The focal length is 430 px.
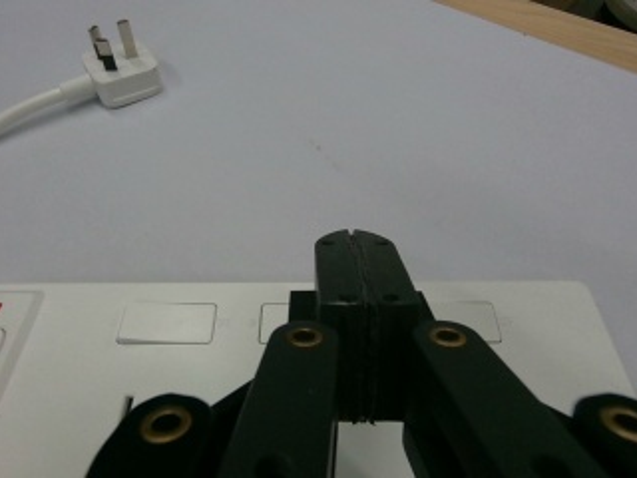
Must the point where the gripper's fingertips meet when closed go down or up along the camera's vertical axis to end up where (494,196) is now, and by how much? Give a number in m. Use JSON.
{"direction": "up", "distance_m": 0.026}

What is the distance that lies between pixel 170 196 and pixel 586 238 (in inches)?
7.24

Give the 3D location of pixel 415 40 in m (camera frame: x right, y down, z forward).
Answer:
(0.063, -0.130, 0.283)

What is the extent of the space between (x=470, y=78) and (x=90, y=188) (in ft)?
0.710

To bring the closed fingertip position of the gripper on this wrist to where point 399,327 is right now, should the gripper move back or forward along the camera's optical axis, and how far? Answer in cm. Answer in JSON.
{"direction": "back", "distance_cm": 3.6}

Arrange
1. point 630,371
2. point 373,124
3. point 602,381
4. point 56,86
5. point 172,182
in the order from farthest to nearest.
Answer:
point 56,86
point 373,124
point 172,182
point 630,371
point 602,381

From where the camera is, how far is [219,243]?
183 millimetres

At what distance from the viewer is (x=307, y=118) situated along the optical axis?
0.768 ft

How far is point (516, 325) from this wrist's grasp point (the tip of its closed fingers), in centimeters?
6.1

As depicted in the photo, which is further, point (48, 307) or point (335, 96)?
point (335, 96)

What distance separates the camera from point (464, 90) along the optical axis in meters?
0.249

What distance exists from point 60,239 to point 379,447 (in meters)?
0.158

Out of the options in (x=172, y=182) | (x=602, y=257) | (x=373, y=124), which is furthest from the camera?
(x=373, y=124)

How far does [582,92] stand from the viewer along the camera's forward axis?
24.7cm

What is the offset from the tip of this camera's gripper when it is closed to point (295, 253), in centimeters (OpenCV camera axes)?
(-1.7, 0.0, 6.7)

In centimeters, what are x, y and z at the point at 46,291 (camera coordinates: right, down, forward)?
(-9.0, 1.7, 14.1)

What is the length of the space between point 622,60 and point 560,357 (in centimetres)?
27.6

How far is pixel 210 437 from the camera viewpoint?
0.186 ft

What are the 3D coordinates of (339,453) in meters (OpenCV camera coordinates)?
(0.005, 0.054, 0.110)

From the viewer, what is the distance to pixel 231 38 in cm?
28.7

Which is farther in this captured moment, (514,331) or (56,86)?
(56,86)

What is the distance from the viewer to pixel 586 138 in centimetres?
22.2

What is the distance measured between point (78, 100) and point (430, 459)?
264 millimetres

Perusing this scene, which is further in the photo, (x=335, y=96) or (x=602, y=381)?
(x=335, y=96)

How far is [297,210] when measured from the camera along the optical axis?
19.4 cm

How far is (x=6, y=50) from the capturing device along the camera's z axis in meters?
0.282

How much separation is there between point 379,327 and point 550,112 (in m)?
0.214
